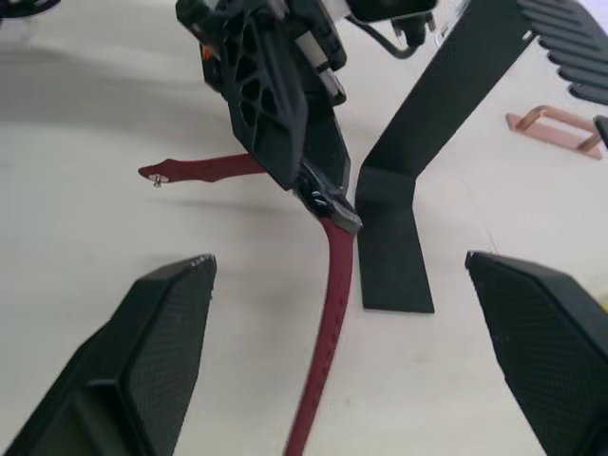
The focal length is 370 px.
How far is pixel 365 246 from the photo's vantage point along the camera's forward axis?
0.276 m

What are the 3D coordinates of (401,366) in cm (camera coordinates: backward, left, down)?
(-23.8, -6.0, 8.7)

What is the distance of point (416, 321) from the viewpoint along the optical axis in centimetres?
25.9

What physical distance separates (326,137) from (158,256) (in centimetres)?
12.8

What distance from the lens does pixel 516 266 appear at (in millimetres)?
84

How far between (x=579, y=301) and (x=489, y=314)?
27mm

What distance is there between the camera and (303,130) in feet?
0.397

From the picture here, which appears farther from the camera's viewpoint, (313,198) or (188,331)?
(313,198)

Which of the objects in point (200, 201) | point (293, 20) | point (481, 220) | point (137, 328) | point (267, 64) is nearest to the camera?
point (137, 328)

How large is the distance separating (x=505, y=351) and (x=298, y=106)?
9.0cm

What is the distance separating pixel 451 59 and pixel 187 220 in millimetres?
188

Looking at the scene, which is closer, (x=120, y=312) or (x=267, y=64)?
(x=120, y=312)

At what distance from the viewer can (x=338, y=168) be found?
0.516ft

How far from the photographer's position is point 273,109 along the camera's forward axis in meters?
0.123

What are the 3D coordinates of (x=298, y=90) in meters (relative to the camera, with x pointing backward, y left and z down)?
(-0.124, 0.002, -0.045)

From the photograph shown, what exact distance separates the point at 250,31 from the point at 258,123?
0.111ft

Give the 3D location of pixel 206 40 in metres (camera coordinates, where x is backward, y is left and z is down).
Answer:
(-0.141, 0.037, -0.071)

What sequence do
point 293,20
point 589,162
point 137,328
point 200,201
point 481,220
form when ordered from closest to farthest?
point 137,328 → point 293,20 → point 200,201 → point 481,220 → point 589,162

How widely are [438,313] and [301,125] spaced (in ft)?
0.654

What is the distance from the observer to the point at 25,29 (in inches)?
11.65

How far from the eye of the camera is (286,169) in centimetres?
12.0

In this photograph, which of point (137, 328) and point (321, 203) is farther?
point (321, 203)

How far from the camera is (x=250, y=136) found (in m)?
0.126
